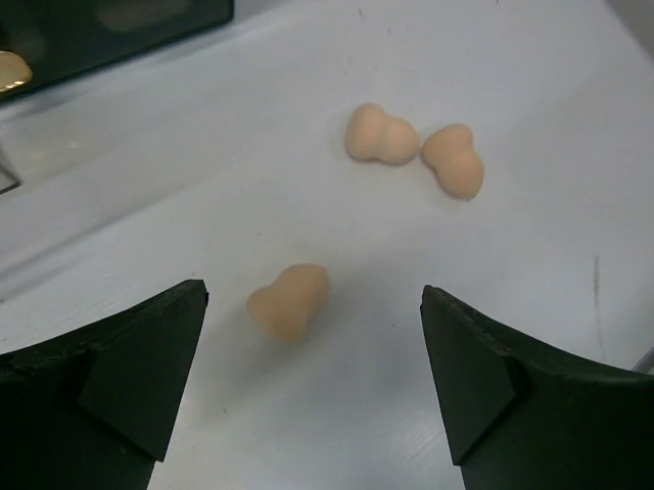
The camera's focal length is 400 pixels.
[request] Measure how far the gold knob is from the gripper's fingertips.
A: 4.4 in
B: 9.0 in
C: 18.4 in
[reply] B
